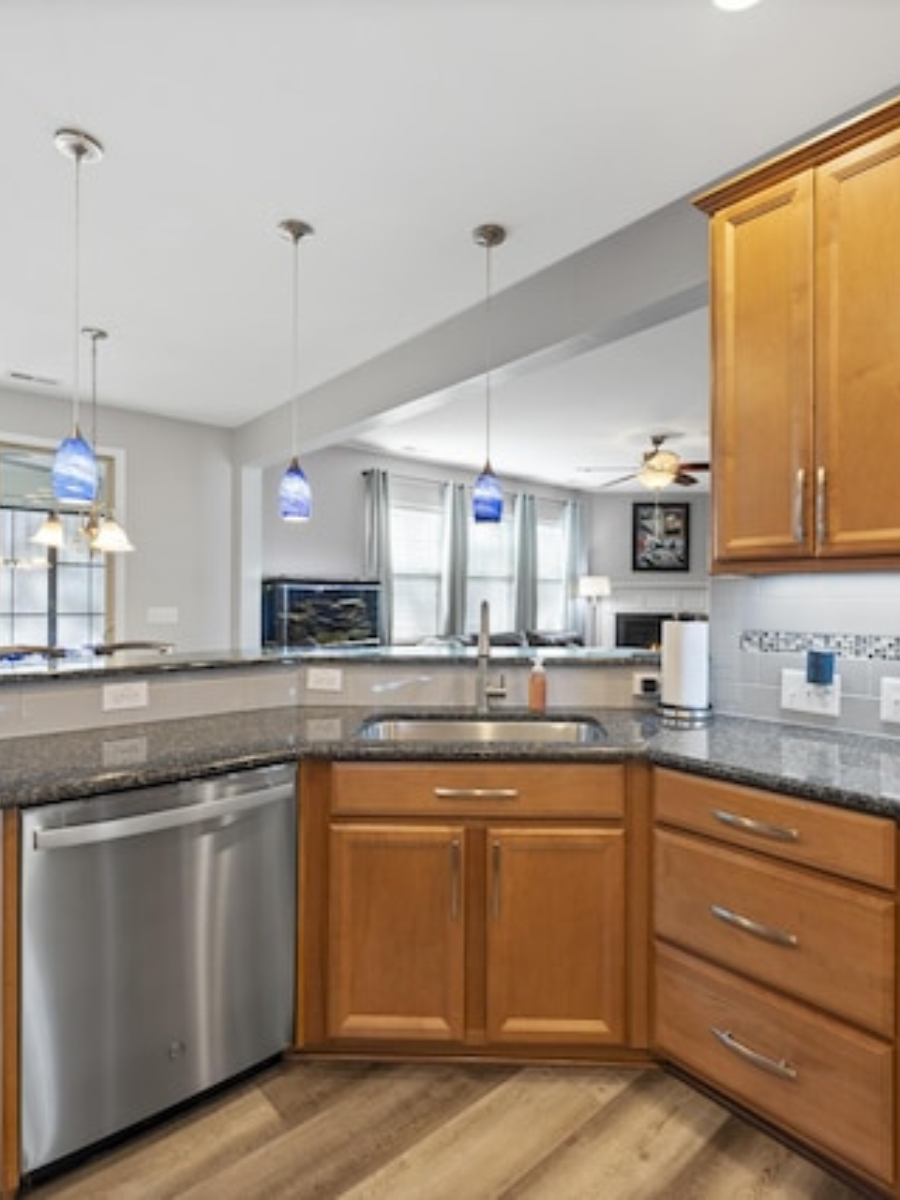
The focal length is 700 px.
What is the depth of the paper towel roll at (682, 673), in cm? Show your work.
Opposite edges: (685, 619), (685, 715)
Actual size ≈ 30.9 cm
Apparent size = 715 − 619 = 96 px
Distance from the camera = focal length × actual size / apparent size = 700 × 30.9 / 96 = 225.3 cm
